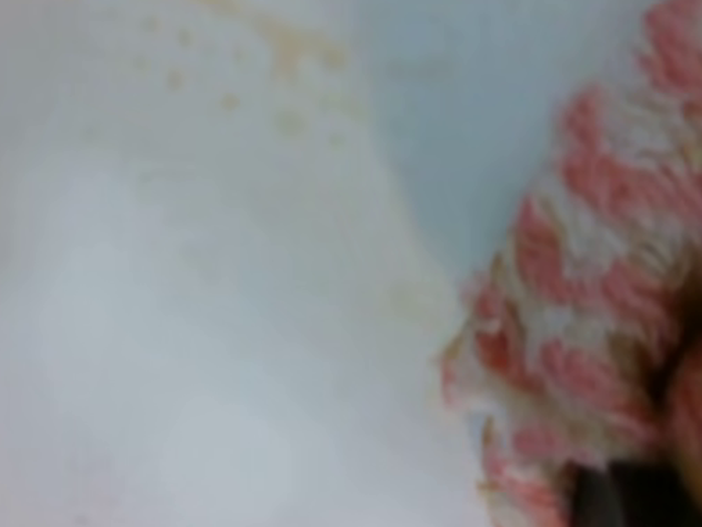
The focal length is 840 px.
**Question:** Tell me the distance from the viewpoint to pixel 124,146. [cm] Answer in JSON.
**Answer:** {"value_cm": 14.3}

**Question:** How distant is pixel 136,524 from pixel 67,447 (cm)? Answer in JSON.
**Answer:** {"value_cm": 2.1}

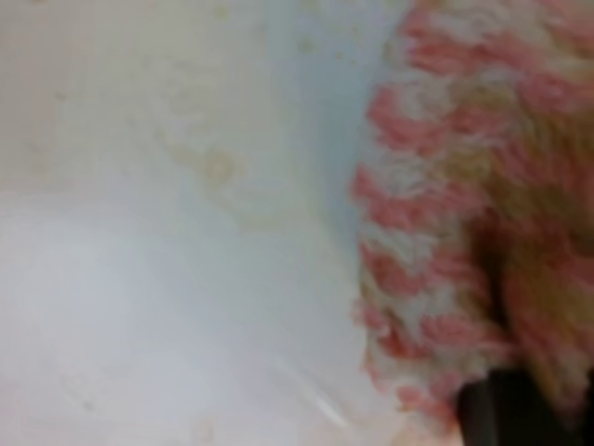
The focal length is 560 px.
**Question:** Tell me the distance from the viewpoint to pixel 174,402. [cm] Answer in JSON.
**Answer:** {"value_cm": 15.1}

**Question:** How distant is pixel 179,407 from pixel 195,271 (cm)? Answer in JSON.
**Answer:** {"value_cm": 3.8}

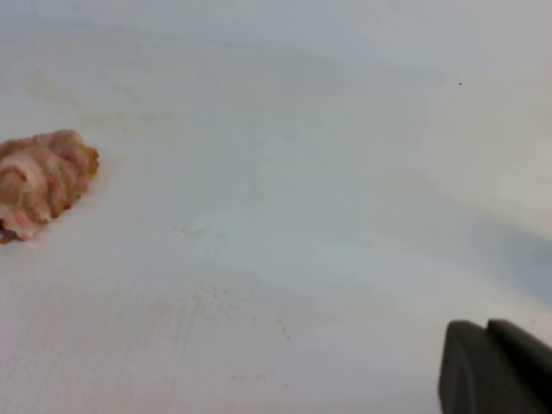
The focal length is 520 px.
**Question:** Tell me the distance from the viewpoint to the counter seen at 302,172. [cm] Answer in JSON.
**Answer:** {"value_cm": 40.8}

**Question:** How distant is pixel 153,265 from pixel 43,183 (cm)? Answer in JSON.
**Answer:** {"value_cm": 8.0}

